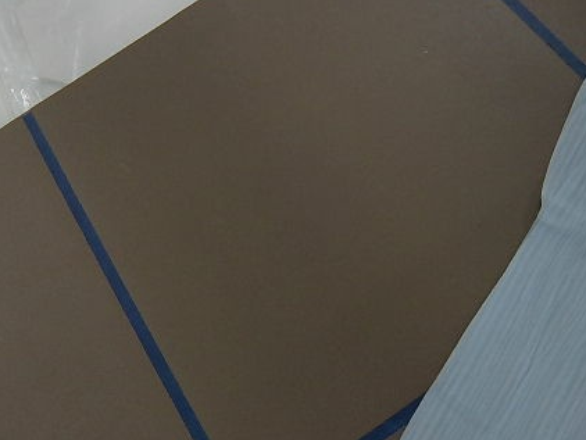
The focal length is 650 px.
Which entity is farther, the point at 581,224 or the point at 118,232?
the point at 118,232

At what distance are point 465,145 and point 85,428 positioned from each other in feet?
1.185

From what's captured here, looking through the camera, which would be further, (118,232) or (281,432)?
(118,232)

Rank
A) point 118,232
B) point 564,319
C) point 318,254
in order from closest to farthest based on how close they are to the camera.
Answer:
point 564,319
point 318,254
point 118,232

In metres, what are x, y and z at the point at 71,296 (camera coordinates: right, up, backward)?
(-0.178, -0.061, -0.525)

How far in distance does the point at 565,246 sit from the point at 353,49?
23.7 cm

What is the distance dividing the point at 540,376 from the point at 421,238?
0.127 meters

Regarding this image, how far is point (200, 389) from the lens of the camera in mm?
483

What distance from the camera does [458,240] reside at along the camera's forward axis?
0.481m

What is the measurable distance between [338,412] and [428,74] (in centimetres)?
27.8

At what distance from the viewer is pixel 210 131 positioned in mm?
550

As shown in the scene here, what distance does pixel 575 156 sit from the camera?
484mm

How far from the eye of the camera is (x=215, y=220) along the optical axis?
1.716 feet

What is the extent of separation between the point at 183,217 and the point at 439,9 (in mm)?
279

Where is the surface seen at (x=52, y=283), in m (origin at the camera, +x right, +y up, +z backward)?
(-0.196, -0.052, -0.532)

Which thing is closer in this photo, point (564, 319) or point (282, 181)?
point (564, 319)

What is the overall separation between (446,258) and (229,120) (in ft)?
0.705

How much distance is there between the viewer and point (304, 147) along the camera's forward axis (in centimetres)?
52.9

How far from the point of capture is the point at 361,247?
1.620 feet

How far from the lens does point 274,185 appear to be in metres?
0.523

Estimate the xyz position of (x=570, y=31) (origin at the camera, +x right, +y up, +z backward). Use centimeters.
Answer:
(22.6, 15.4, -51.8)

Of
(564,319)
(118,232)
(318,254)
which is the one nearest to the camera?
(564,319)

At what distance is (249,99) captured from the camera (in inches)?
21.75
